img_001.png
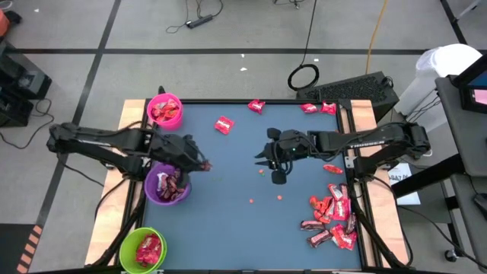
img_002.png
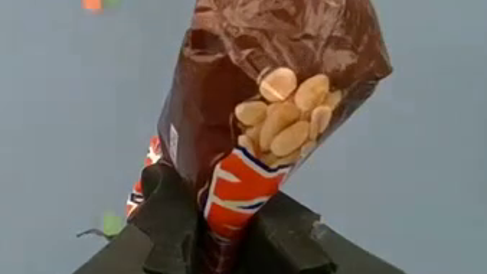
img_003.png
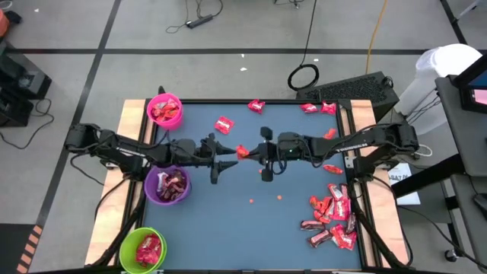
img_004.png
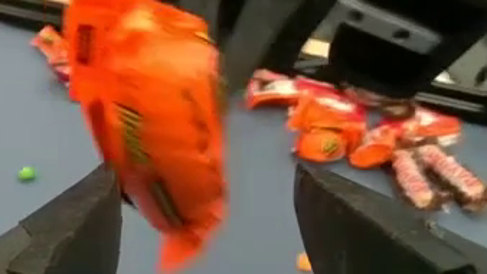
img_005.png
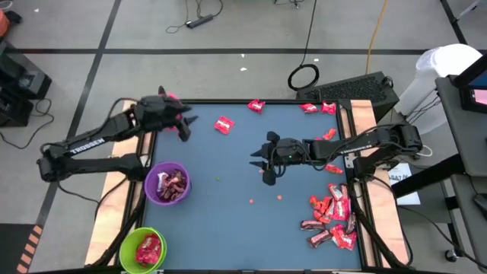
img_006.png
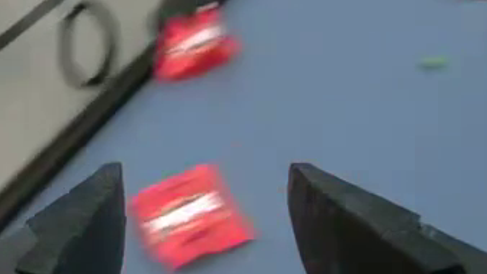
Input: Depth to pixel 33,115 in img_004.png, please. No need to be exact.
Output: approximately 17in
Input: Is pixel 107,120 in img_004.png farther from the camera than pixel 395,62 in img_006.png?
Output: no
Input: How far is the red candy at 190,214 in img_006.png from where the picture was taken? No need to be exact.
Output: approximately 14in
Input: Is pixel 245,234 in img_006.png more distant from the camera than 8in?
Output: yes
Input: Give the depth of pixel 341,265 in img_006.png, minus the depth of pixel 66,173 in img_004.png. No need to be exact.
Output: -11in
